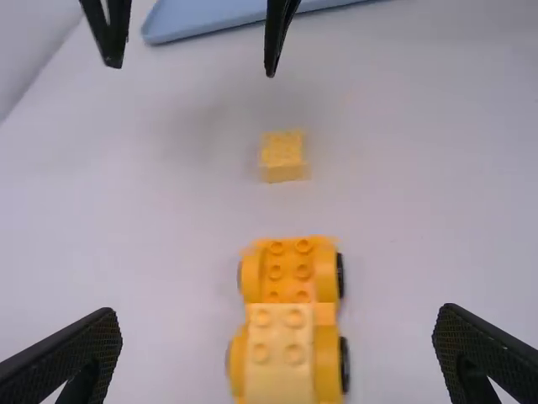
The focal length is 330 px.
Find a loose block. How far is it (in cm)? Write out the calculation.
Pixel: (284, 156)
Endpoints: (279, 131), (285, 181)
Apparent size = √((285 − 279)² + (181 − 131)²) = 50 px
True size ≈ 4.1 cm
Depth = focal length × true size / apparent size = 330 × 4.1 / 50 = 27.1 cm
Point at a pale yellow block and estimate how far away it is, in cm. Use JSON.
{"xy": [278, 358], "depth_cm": 15.1}
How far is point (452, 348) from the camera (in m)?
0.09
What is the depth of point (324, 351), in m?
0.15
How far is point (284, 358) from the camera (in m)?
0.15
